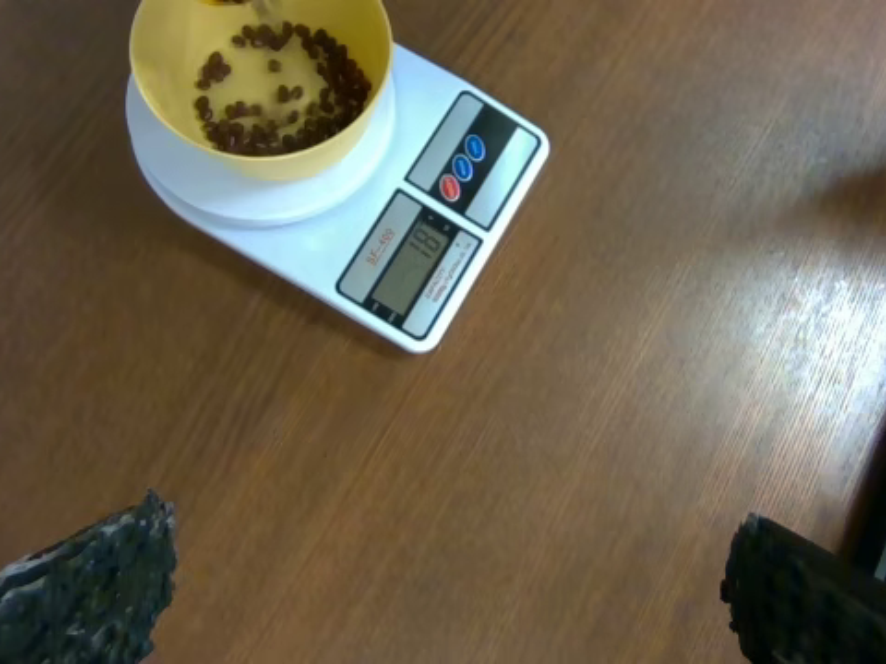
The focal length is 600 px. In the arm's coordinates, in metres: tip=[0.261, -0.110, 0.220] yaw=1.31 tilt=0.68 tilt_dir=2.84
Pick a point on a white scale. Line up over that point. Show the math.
White scale: at (405, 213)
Spot straight below the gripper: (441, 493)
Gap right in the image ~ -0.023 m
Gap up in the image ~ 0.150 m
Image right, in the arm's axes = (cos(yaw), sin(yaw)) = (cos(1.31), sin(1.31)) = (0.258, 0.966)
Image up, in the arm's axes = (-sin(yaw), cos(yaw)) = (-0.966, 0.258)
Move = gap right * image right + gap up * image up = -0.023 * (0.258, 0.966) + 0.150 * (-0.966, 0.258) = (-0.151, 0.016) m
Target = tip + move = (0.261, -0.110) + (-0.151, 0.016) = (0.110, -0.094) m
Distance to move = sqrt((-0.151)**2 + 0.016**2) = 0.152 m
Lined up to begin with (within 0.02 m)? 0.152 >= 0.02, so no
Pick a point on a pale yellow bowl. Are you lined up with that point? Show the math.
Pale yellow bowl: at (183, 28)
Spot straight below the gripper: (441, 493)
Gap right in the image ~ -0.135 m
Gap up in the image ~ 0.226 m
Image right, in the arm's axes = (cos(yaw), sin(yaw)) = (cos(1.31), sin(1.31)) = (0.258, 0.966)
Image up, in the arm's axes = (-sin(yaw), cos(yaw)) = (-0.966, 0.258)
Move = gap right * image right + gap up * image up = -0.135 * (0.258, 0.966) + 0.226 * (-0.966, 0.258) = (-0.253, -0.072) m
Target = tip + move = (0.261, -0.110) + (-0.253, -0.072) = (0.008, -0.182) m
Distance to move = sqrt((-0.253)**2 + (-0.072)**2) = 0.263 m
Lined up (within 0.02 m)? 0.263 >= 0.02, so no
